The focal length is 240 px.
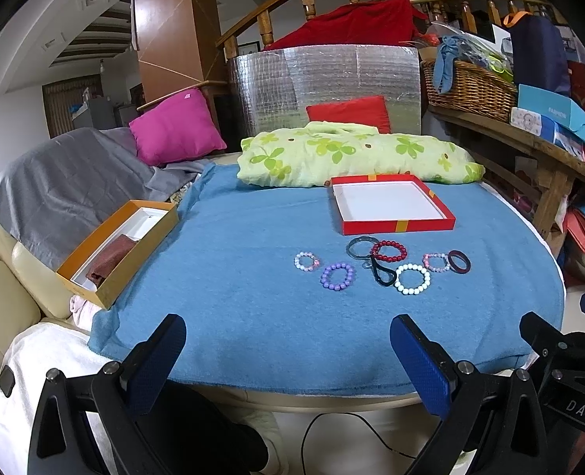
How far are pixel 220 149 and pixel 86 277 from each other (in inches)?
29.66

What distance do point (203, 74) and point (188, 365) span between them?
119.7cm

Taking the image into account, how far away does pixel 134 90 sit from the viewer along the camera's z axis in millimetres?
3458

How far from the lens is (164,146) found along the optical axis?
842mm

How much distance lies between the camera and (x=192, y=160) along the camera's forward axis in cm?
95.3

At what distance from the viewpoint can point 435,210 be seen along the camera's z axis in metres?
0.525

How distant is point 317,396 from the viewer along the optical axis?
1.070 feet

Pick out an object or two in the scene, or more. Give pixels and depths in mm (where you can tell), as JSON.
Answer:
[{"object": "bracelets", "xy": [337, 275]}, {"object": "orange box", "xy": [117, 248], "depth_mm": 484}]

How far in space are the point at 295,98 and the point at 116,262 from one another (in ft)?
3.745

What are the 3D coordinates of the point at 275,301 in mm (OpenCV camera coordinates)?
(-28, 103, 378)

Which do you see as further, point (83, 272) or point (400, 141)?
point (400, 141)

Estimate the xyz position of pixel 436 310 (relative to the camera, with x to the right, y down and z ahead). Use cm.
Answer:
(22.5, 11.1, 31.4)

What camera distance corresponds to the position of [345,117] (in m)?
1.089

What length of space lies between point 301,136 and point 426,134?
0.855m

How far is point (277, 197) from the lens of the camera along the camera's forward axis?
2.258ft

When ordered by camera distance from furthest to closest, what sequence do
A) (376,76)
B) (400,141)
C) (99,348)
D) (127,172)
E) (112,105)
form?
(112,105)
(376,76)
(127,172)
(400,141)
(99,348)

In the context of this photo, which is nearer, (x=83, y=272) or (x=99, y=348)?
(x=99, y=348)

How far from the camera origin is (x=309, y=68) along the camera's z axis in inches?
40.48
